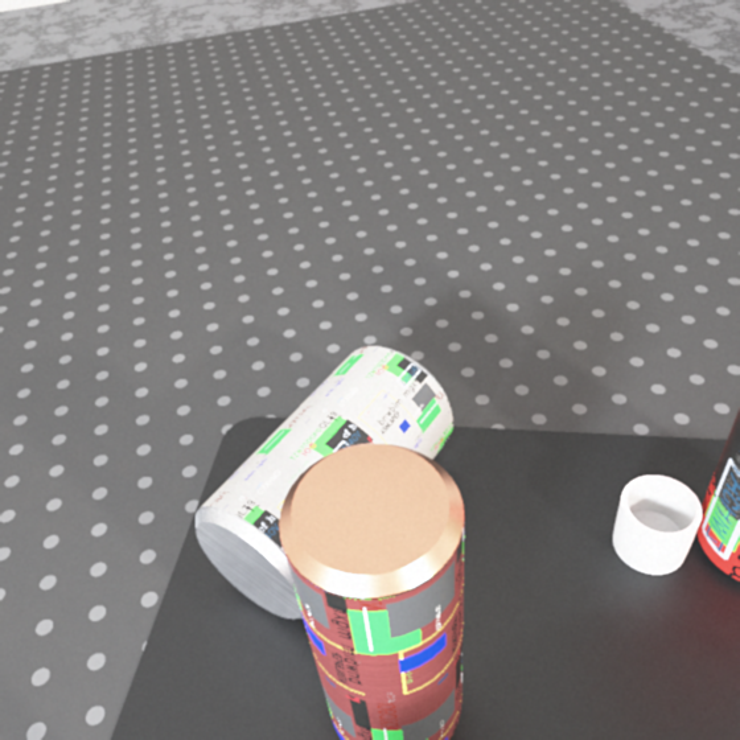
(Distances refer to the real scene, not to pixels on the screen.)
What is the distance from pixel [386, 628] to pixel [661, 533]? 162mm.
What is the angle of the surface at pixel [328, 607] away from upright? 0°.
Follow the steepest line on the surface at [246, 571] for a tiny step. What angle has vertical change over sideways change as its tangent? 90°.
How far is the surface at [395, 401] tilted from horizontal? 30°.
